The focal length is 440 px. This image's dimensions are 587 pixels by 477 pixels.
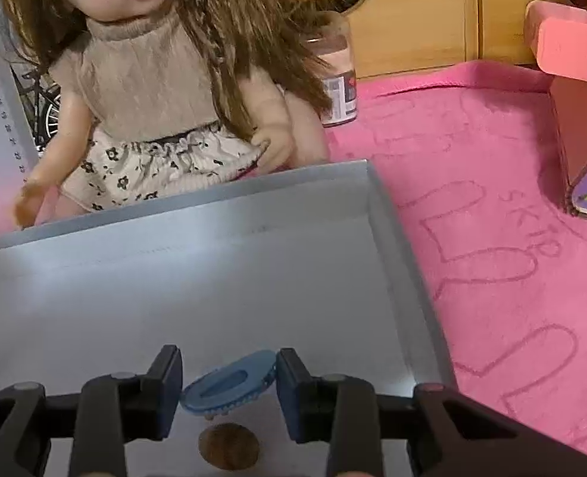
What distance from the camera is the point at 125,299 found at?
0.215 metres

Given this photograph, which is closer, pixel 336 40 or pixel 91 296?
pixel 91 296

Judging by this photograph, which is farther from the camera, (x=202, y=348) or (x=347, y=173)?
(x=347, y=173)

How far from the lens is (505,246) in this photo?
8.23 inches

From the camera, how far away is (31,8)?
0.190 metres

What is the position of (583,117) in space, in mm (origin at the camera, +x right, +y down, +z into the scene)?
(162, -66, 199)

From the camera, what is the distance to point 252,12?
8.85 inches

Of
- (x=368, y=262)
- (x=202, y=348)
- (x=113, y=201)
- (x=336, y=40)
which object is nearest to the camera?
(x=202, y=348)

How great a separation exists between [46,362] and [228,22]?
0.678ft

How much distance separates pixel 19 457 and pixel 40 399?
0.020 metres

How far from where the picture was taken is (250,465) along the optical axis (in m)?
0.147

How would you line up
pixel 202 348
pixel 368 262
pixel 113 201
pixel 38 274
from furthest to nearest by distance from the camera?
pixel 113 201 > pixel 38 274 > pixel 368 262 > pixel 202 348

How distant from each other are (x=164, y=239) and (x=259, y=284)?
60mm

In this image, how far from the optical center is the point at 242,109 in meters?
0.241

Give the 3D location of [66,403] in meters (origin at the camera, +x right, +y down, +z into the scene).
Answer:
(-0.046, 0.034, 0.078)

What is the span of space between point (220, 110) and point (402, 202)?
115 mm

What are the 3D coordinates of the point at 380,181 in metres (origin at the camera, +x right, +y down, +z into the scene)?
(0.040, -0.026, 0.200)

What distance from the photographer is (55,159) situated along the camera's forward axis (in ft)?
0.838

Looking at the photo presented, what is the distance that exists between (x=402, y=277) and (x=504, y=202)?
9.8 centimetres

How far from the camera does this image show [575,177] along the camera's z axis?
198 millimetres

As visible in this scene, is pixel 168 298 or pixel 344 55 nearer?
pixel 168 298

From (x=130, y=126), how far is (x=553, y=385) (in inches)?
10.64

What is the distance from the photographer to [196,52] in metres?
0.231
